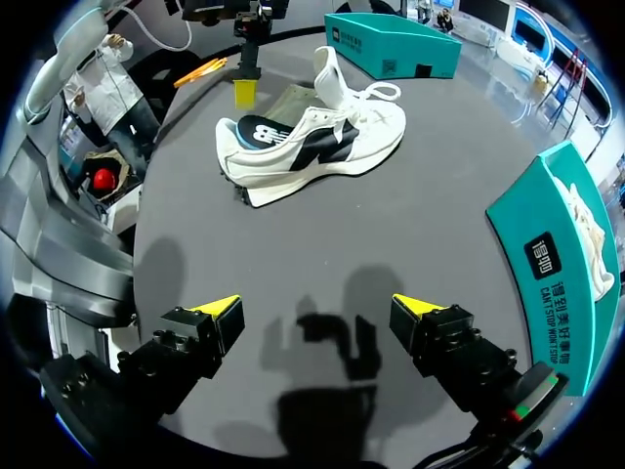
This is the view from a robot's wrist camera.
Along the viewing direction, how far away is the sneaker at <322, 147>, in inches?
9.4 in.
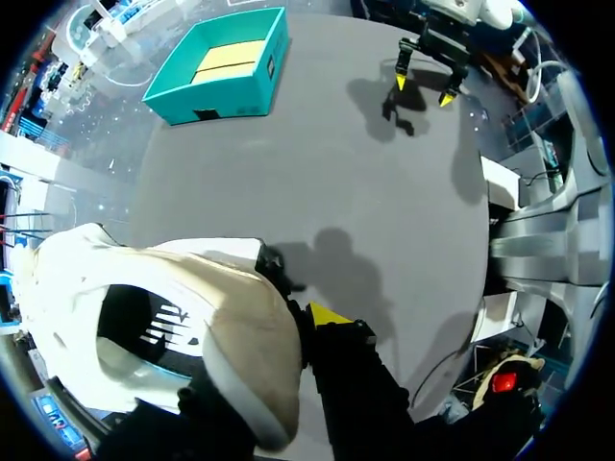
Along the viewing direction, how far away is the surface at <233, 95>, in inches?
13.5 in.
